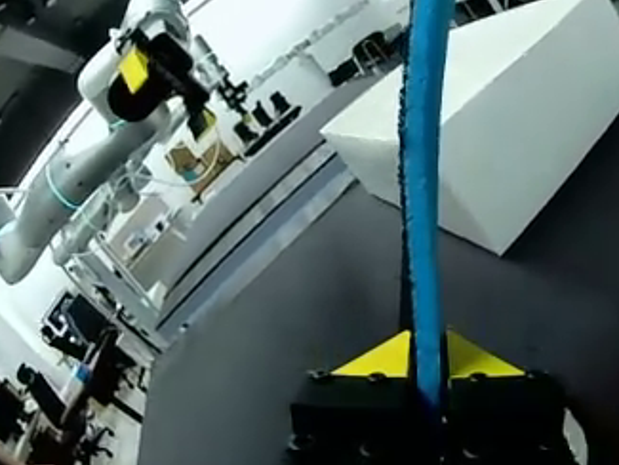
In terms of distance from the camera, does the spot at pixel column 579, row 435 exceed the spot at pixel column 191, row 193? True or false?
False
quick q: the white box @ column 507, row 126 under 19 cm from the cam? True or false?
False
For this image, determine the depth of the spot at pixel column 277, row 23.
430.5 cm
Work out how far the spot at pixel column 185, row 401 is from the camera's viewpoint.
65.1 cm
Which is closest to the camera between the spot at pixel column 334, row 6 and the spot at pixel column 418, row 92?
The spot at pixel column 418, row 92
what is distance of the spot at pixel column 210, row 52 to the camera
144.1 cm
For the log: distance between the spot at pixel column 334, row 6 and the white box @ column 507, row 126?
477.3 cm
